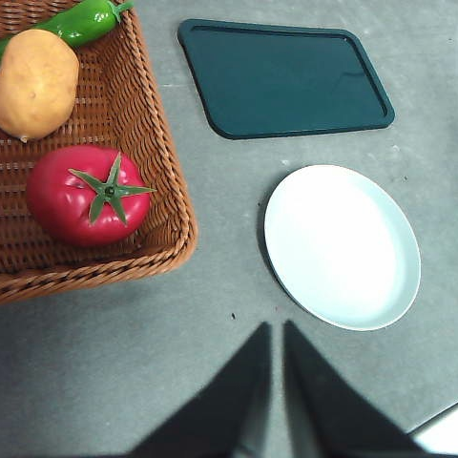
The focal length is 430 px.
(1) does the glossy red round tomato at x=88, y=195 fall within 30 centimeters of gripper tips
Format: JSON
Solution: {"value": true}
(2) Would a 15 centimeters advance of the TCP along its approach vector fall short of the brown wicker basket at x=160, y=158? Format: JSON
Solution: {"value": true}
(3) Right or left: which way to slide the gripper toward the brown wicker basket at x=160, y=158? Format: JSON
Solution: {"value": "left"}
